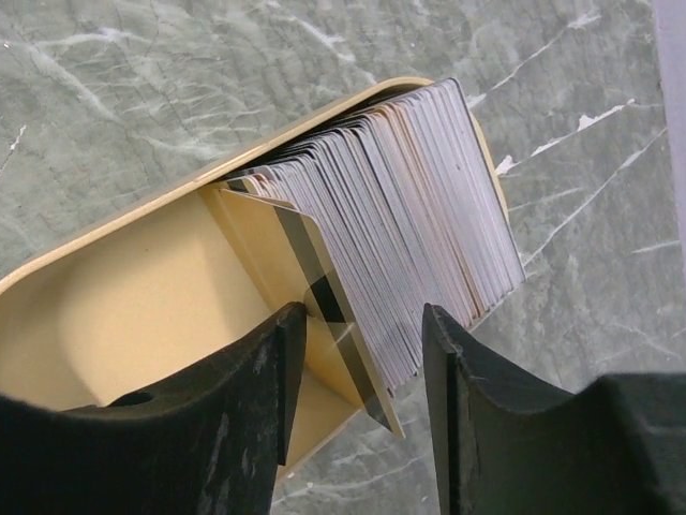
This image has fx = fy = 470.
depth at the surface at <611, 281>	31.0 cm
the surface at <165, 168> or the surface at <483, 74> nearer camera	the surface at <165, 168>
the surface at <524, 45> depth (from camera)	24.6 cm
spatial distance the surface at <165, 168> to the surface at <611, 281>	29.1 cm
